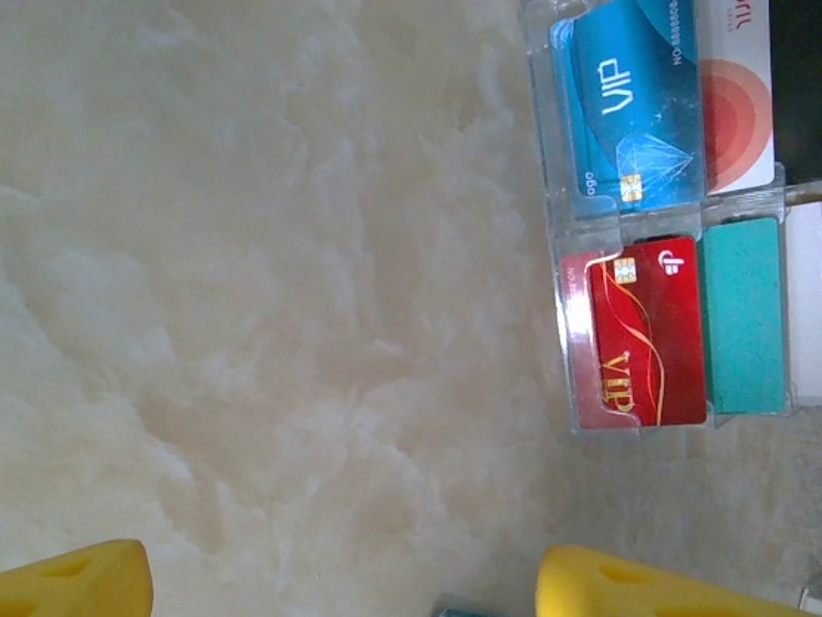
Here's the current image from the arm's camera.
### Turn this picture through a half turn: is the blue credit card at (626, 55) then on the right or left of it?
Left.

### Which vertical line of a 3x3 composition grid lies closer to the thin credit card at (646, 292): left or right?
Right.

### If each object's y is its pixel distance from the top edge of the image, which is nearer zero, the blue credit card at (626, 55) or the thin credit card at (646, 292)?
The blue credit card.

